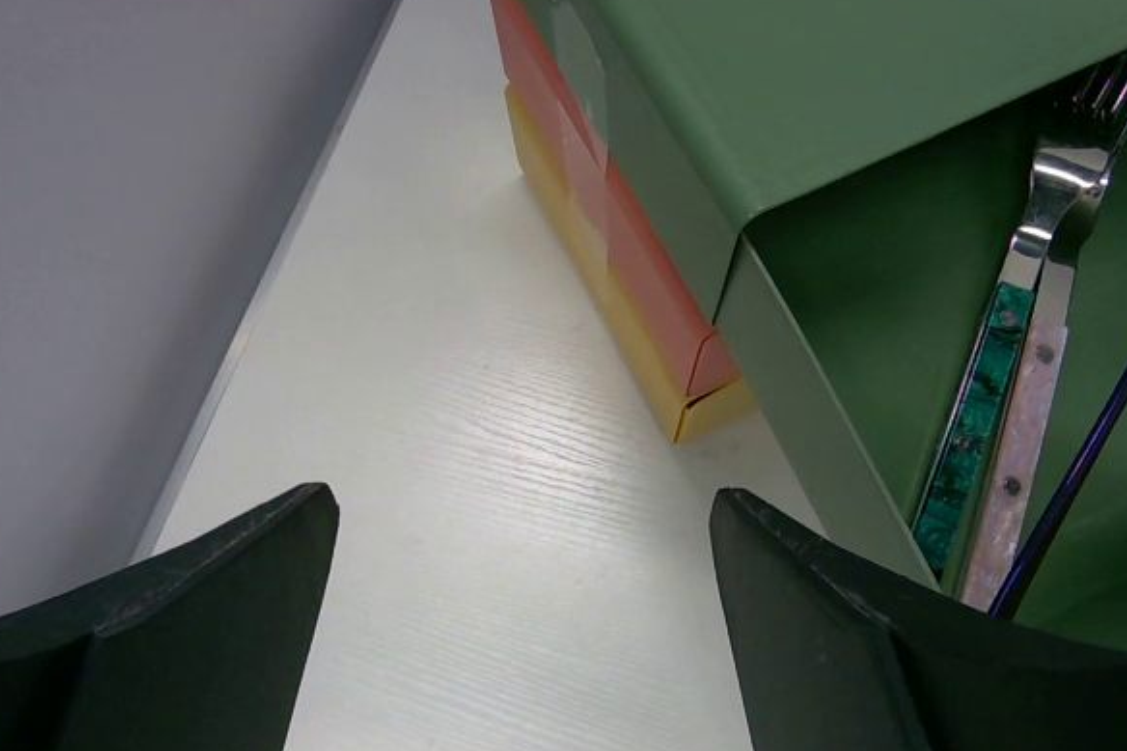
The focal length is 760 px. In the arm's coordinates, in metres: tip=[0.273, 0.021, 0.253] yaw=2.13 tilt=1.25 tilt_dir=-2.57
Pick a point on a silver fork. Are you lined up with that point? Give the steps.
Silver fork: at (1087, 124)
Where the gripper would land if lowered vertically: (561, 626)
Offset right in the image ≈ 0.184 m
Offset up in the image ≈ 0.145 m
Image right, in the arm's axes = (cos(yaw), sin(yaw)) = (cos(2.13), sin(2.13)) = (-0.531, 0.848)
Image up, in the arm's axes = (-sin(yaw), cos(yaw)) = (-0.848, -0.531)
Move = offset right × image right + offset up × image up = 0.184 × (-0.531, 0.848) + 0.145 × (-0.848, -0.531) = (-0.221, 0.079) m
Goal = tip + move = (0.273, 0.021) + (-0.221, 0.079) = (0.052, 0.100) m
Distance to move = √((-0.221)² + 0.079²) = 0.235 m
Lined up (within 0.02 m)? 0.235 ≥ 0.02, so no
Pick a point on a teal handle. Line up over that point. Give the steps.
Teal handle: at (963, 456)
Where the gripper would land if lowered vertically: (561, 626)
Offset right in the image ≈ 0.132 m
Offset up in the image ≈ 0.036 m
Image right, in the arm's axes = (cos(yaw), sin(yaw)) = (cos(2.13), sin(2.13)) = (-0.531, 0.848)
Image up, in the arm's axes = (-sin(yaw), cos(yaw)) = (-0.848, -0.531)
Move = offset right × image right + offset up × image up = 0.132 × (-0.531, 0.848) + 0.036 × (-0.848, -0.531) = (-0.101, 0.093) m
Goal = tip + move = (0.273, 0.021) + (-0.101, 0.093) = (0.172, 0.114) m
Distance to move = √((-0.101)² + 0.093²) = 0.137 m
Already lined up (within 0.02 m)? 0.137 ≥ 0.02, so no
